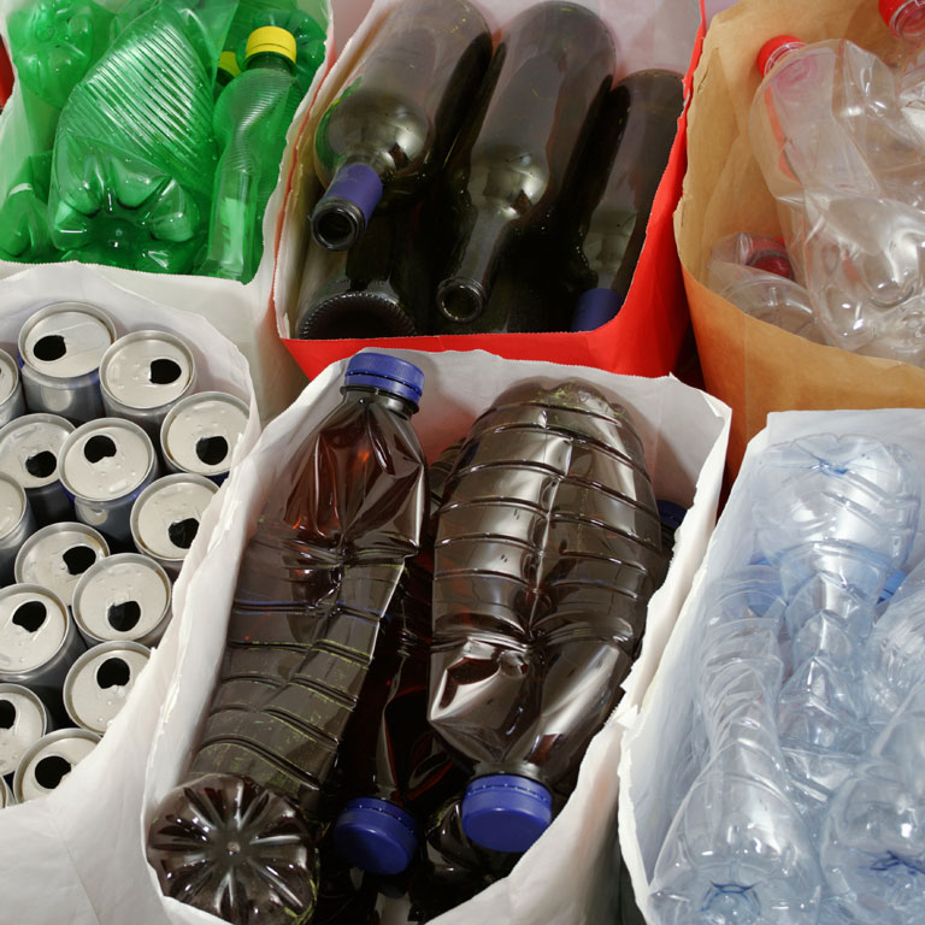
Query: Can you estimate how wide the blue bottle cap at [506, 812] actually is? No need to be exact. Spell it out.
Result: thirty-eight millimetres
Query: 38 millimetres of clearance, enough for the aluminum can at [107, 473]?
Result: no
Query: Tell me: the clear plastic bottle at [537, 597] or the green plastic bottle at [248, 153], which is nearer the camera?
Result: the clear plastic bottle
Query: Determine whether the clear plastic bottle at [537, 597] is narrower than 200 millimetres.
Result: yes
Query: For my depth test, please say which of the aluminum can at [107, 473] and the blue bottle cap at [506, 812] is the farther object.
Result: the aluminum can
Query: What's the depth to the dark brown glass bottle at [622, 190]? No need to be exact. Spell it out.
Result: nine hundred seventy-six millimetres
